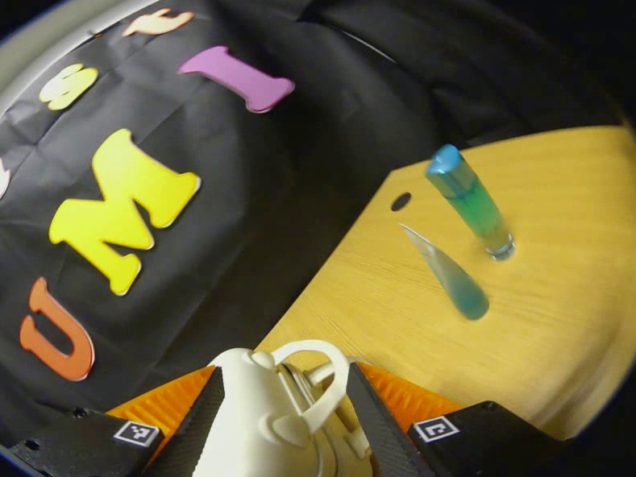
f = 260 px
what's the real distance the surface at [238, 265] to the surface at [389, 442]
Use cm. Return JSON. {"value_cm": 53.6}
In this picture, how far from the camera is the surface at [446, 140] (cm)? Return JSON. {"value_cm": 71.5}
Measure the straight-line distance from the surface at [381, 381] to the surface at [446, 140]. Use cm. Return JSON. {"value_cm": 84.7}
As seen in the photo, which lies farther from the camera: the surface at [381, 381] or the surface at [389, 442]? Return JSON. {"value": "surface at [381, 381]"}
